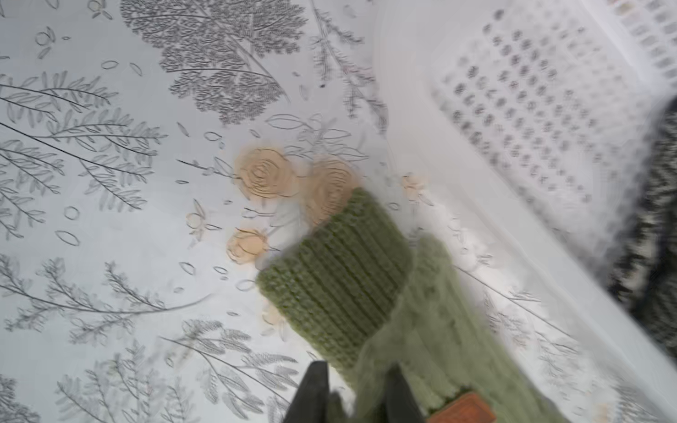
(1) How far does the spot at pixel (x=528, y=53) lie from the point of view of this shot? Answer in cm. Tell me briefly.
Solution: It's roughly 21 centimeters from the lens.
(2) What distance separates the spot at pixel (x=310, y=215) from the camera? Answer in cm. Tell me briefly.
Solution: Estimated at 18 centimeters.
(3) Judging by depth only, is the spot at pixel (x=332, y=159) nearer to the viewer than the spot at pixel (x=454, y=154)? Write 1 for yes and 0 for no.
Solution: 0
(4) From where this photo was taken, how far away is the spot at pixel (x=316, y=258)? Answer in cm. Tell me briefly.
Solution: Roughly 18 centimeters.
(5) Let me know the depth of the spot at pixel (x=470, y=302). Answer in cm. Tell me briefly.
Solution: Roughly 20 centimeters.
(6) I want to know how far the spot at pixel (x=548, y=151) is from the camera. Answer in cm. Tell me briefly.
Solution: Depth: 22 centimeters.
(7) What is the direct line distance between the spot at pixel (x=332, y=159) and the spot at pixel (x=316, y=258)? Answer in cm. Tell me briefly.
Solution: About 6 centimeters, straight-line.
